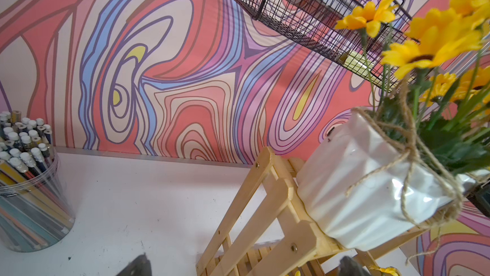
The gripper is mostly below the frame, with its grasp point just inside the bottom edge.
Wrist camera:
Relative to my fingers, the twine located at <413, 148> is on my right.
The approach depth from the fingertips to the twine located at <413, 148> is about 4cm.
